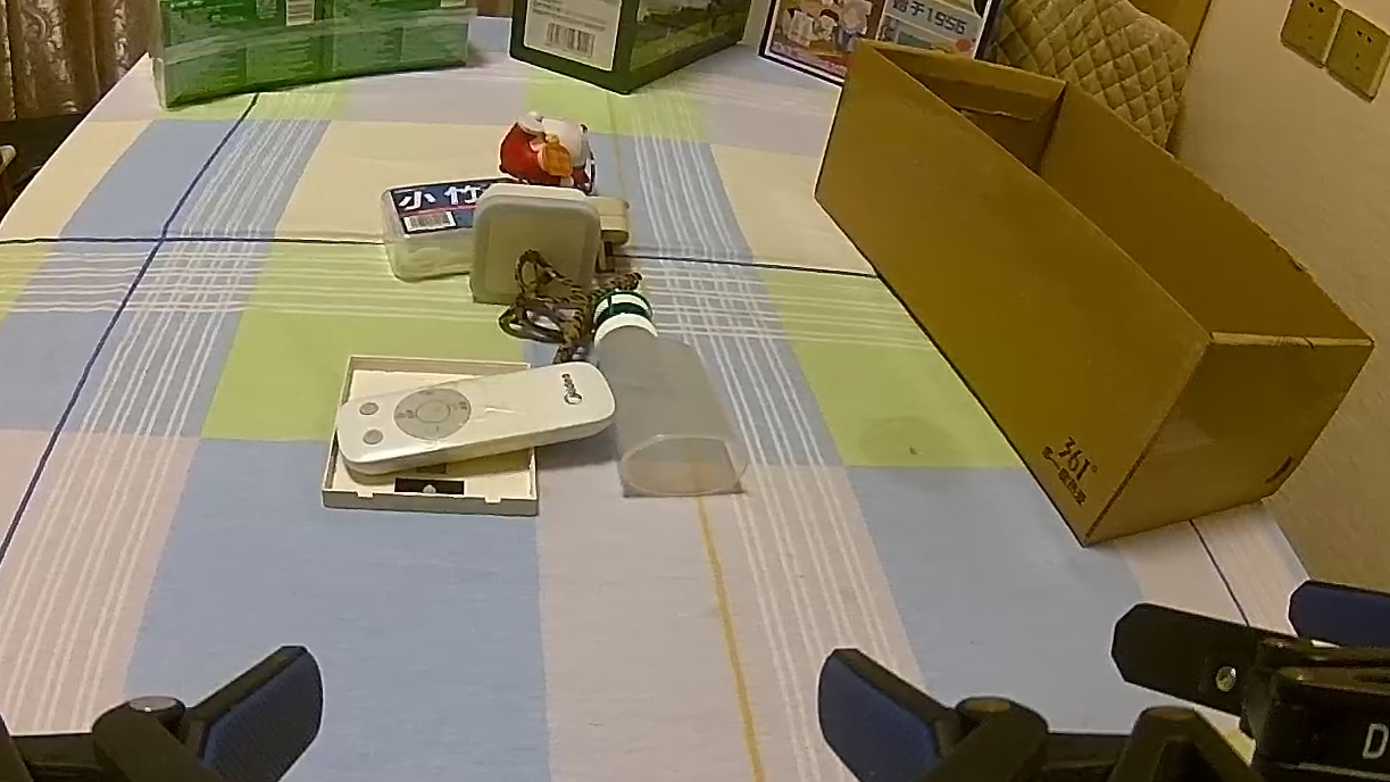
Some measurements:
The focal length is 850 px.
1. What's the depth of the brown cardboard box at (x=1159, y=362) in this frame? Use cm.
The camera is 30.7 centimeters from the brown cardboard box at (x=1159, y=362).
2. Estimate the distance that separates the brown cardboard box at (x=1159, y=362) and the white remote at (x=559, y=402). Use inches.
Around 10.6 inches, point to point.
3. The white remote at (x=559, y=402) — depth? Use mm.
It's about 362 millimeters away.
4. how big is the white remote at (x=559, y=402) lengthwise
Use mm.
I'd say 118 millimeters.
